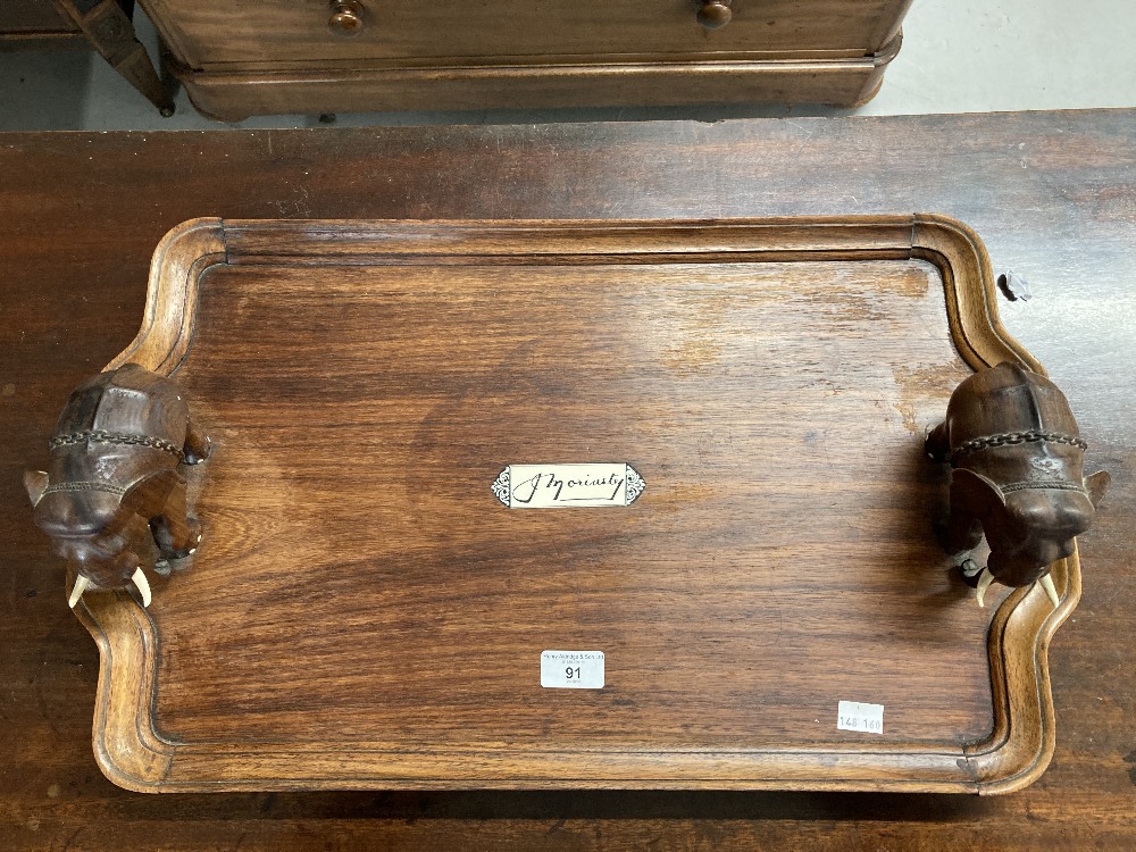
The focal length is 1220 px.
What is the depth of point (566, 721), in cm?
71.2
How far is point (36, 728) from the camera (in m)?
0.762
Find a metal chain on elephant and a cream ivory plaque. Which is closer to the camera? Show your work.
Metal chain on elephant: pixel (1016, 440), depth: about 65.8 cm
Cream ivory plaque: pixel (567, 485), depth: about 74.4 cm
Compare the depths: 65.8 < 74.4
Closer: metal chain on elephant
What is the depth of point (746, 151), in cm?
86.8
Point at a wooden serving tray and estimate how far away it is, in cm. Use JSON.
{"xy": [656, 584], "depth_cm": 72.9}
